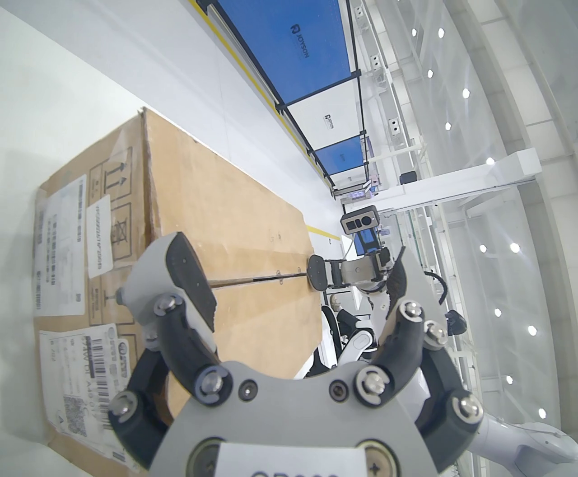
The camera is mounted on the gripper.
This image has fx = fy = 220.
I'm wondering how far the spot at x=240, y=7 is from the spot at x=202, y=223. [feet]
roughly 8.0 feet
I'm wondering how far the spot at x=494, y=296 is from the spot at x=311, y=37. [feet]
roughly 21.1 feet
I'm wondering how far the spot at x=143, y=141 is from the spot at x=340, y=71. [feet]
roughly 9.7 feet
